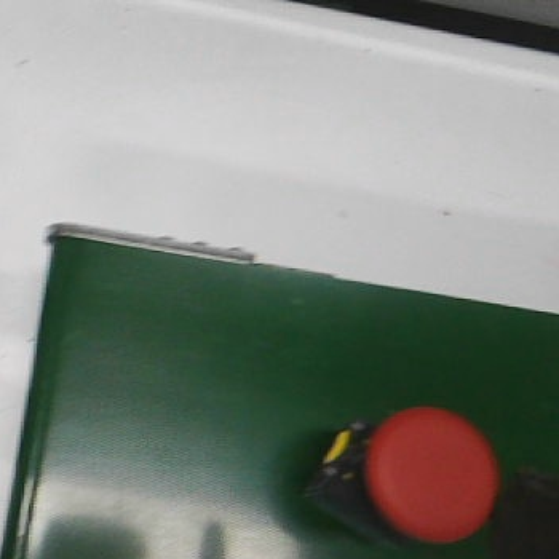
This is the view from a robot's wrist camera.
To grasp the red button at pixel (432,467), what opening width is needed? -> 1.5 inches
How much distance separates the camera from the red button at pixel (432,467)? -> 8.8 inches
